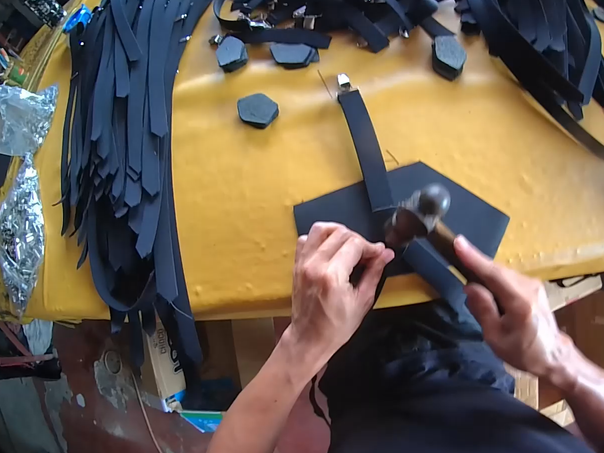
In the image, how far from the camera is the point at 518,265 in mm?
267

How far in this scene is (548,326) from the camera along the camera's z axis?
7.38 inches

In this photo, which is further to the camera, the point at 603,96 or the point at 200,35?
the point at 200,35

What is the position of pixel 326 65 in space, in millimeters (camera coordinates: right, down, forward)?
(22, -201, 347)

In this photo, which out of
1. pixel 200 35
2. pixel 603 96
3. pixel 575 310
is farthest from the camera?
pixel 575 310

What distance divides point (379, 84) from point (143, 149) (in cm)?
30.9

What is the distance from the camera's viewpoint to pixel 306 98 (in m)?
0.34

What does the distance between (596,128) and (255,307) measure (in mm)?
492

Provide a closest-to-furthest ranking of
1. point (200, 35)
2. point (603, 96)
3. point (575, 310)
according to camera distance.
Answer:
point (603, 96) → point (200, 35) → point (575, 310)

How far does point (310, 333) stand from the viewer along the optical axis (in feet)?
0.88

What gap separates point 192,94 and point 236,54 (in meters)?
0.08

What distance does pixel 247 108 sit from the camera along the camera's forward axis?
0.35 meters

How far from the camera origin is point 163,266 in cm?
33.1

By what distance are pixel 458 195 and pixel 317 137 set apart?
0.545 feet

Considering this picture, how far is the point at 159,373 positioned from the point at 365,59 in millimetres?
1100

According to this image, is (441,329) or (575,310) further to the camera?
(575,310)

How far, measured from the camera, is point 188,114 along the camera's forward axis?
381mm

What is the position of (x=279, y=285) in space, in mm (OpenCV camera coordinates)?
(-25, 62, 326)

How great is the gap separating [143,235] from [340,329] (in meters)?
0.24

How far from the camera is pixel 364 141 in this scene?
312 millimetres

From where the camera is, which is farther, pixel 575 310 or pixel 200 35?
pixel 575 310

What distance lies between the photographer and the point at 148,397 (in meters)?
1.17

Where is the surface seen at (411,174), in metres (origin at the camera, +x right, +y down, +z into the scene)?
(0.113, -0.056, 0.306)
